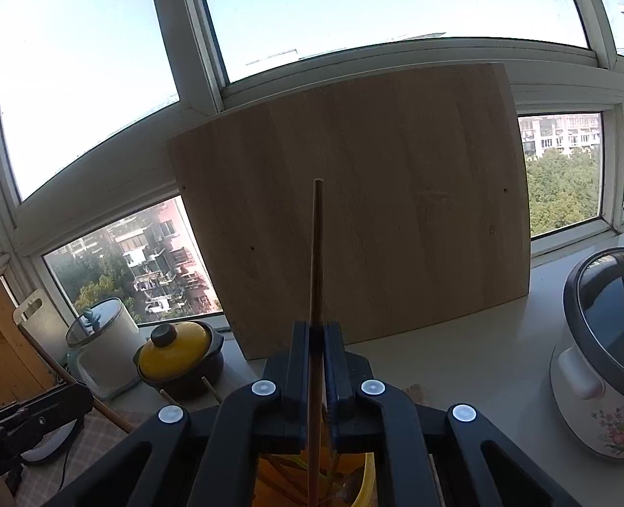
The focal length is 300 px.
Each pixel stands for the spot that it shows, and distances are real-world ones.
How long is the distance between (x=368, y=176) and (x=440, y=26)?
1.131 feet

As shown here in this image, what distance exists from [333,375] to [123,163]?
1.768 ft

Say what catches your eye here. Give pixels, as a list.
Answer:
- thin wooden chopstick [317,254]

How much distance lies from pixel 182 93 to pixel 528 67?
1.953ft

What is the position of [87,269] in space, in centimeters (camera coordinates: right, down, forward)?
(-60.0, 4.5, 63.0)

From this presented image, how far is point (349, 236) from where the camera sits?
0.438 meters

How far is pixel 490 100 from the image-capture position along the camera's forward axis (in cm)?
35.1

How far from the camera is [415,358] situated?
1.409 ft

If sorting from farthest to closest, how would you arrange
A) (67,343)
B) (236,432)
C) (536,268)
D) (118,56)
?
(536,268) > (67,343) > (118,56) > (236,432)

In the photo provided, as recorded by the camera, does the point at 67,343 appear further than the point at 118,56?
Yes

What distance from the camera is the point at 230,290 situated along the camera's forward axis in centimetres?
48.0

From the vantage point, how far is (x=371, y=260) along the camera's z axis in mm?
448

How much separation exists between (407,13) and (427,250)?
0.429 meters

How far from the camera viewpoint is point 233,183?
421 millimetres

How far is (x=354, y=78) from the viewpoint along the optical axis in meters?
0.363

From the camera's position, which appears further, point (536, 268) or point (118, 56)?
point (536, 268)

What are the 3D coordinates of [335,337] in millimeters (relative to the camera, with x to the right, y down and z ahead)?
(9, 32, 111)

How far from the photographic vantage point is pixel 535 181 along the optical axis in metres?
0.504
